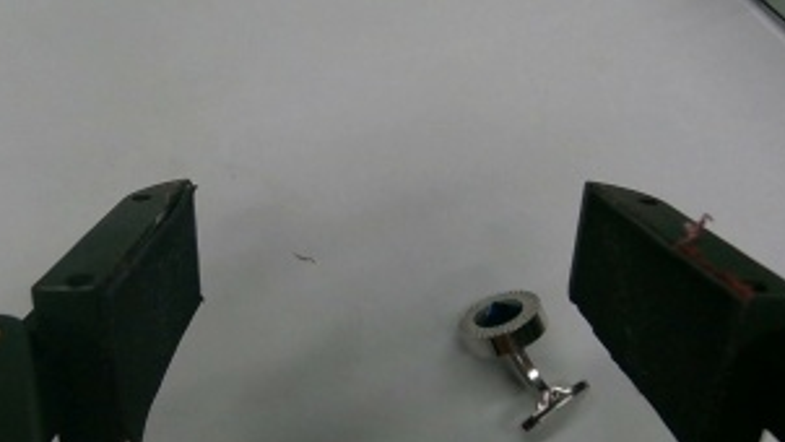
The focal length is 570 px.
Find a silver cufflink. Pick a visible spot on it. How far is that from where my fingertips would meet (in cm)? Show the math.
Where the fingertips would meet: pixel (381, 222), depth ≈ 11.4 cm
Silver cufflink: pixel (502, 323), depth ≈ 11.8 cm
Forward = object depth − fingertip depth = 11.8 − 11.4 = 0.4 cm
Right of the fingertips ≈ 2.6 cm
Down from the fingertips ≈ 2.2 cm
Straight-line distance = √(forward² + right² + down²) = √(0.4² + 2.6² + 2.2²) = 3.4 cm
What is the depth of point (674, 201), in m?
0.14
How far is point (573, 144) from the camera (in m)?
0.15
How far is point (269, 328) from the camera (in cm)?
12.9
